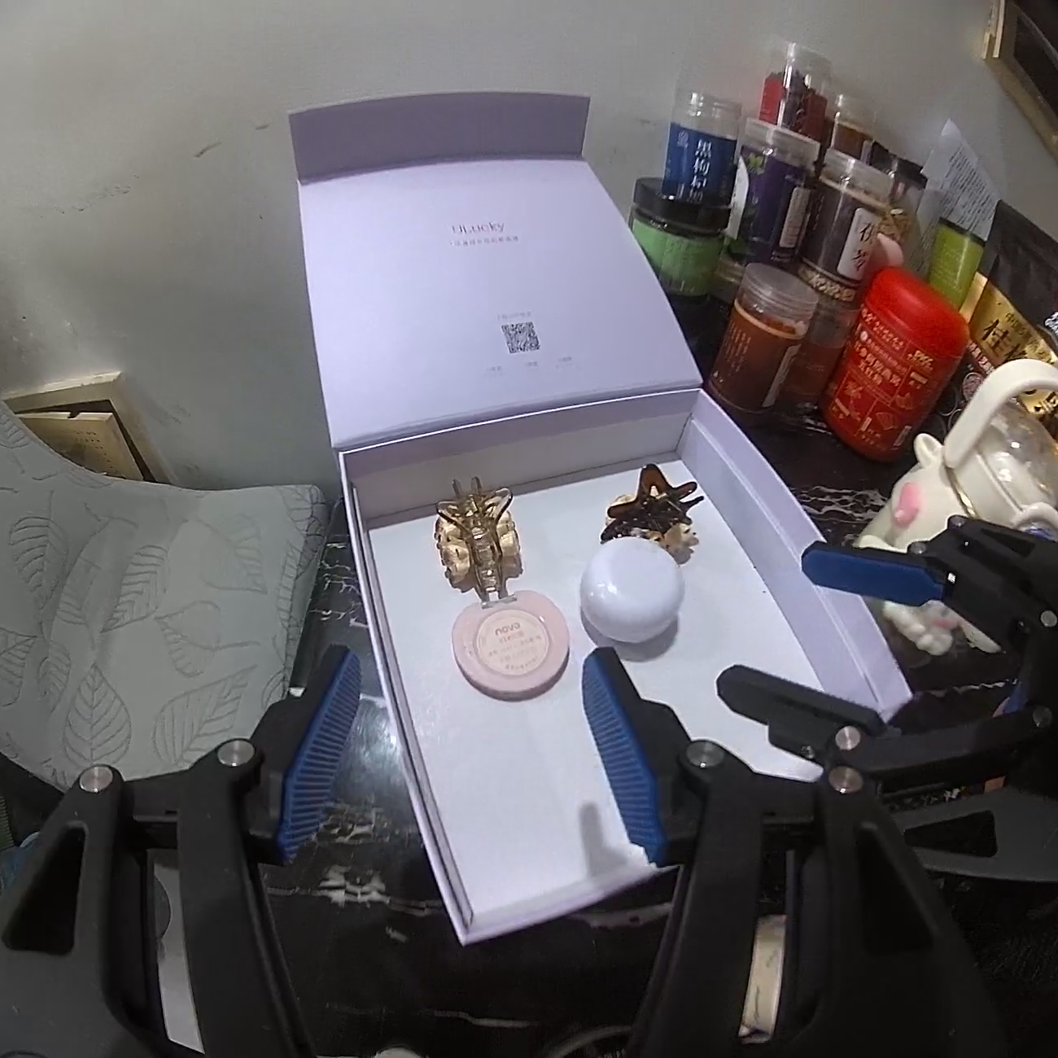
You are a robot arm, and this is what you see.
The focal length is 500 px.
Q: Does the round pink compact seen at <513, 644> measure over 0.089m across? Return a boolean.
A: False
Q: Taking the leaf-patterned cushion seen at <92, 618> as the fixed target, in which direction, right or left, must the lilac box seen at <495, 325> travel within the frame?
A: Left
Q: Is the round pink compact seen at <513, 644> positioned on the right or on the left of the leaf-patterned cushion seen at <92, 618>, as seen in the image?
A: Right
